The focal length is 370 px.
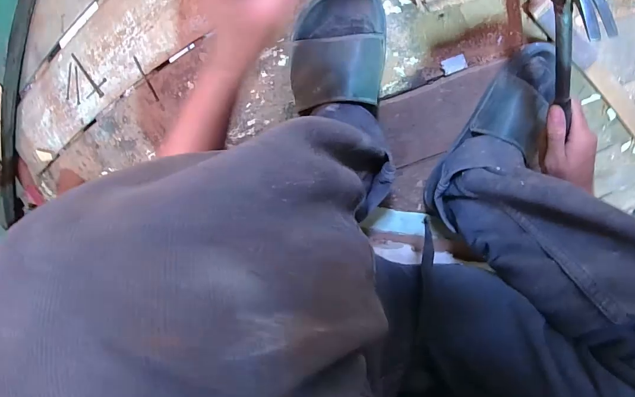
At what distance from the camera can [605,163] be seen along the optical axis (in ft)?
1.486

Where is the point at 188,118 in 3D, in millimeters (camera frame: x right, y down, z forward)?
(-105, -57, 272)

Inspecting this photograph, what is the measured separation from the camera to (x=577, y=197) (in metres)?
0.221

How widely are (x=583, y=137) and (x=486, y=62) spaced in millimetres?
157

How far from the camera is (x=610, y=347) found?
14.6cm

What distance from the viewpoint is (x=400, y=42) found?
15.42 inches

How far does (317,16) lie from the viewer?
367 mm

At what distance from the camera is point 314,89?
38.8 cm

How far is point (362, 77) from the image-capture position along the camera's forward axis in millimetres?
379

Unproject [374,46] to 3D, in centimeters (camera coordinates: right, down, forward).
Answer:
(5.8, -16.6, 37.2)

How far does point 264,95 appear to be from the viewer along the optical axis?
0.467 metres

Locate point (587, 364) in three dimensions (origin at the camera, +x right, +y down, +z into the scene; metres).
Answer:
(0.146, 0.108, 0.156)

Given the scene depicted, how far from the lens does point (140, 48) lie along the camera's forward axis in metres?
0.458
